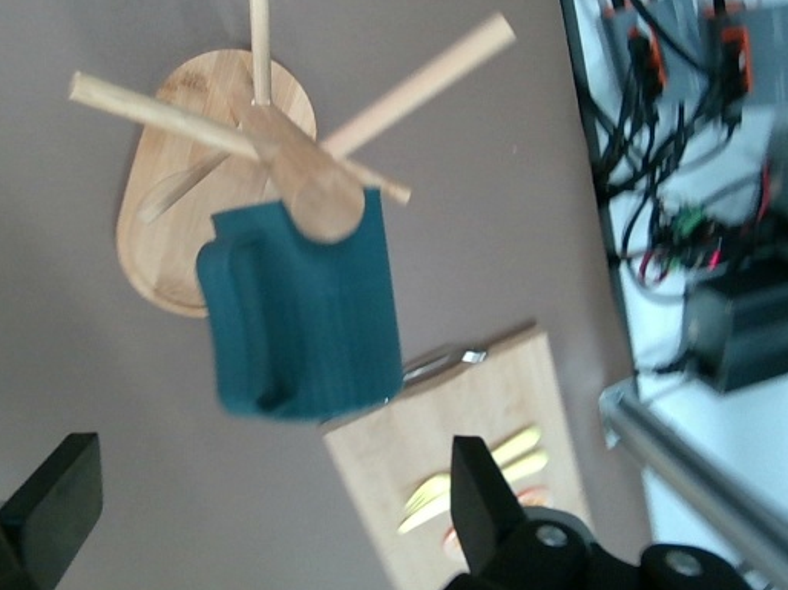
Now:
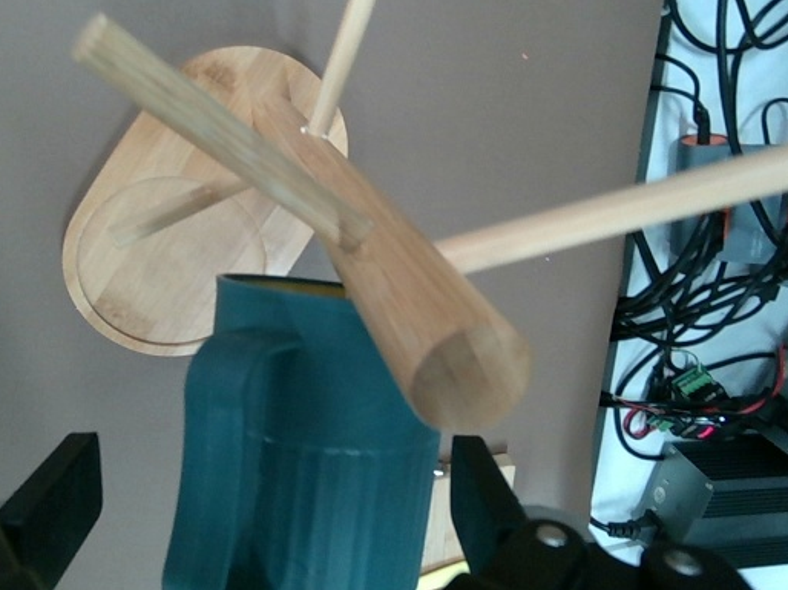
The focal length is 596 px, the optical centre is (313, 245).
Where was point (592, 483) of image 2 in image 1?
[628, 334]
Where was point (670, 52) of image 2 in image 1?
out of view
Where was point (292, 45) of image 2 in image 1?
[242, 40]
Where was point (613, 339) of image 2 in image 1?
[602, 203]
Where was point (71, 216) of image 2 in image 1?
[117, 225]
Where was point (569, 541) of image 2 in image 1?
on the gripper
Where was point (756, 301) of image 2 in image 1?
[725, 130]
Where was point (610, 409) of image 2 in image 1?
[623, 265]
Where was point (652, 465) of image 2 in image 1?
[681, 305]
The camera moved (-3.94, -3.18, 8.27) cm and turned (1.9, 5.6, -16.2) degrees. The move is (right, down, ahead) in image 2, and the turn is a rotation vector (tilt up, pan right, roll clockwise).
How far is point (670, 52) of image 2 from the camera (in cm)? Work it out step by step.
In image 1: out of view, so can't triangulate
Depth by eye ~ 41.7 cm
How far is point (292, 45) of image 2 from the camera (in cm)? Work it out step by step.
In image 1: (242, 40)
Lens distortion: small
With the camera's turn undone = (242, 40) rotated by (-1.9, -5.6, 16.2) degrees = (242, 40)
Shift in x = 242 - 292 = -50 px
Pixels from centre = 242 - 313 = -71 px
Depth = (focal length * move right - pixels from centre * move ahead) / shift = (596 * (-3.94) - (-71) * 8.27) / (-50) = (-2348.24 - (-587.17)) / (-50) = -1761.07 / (-50) = 35.2 cm
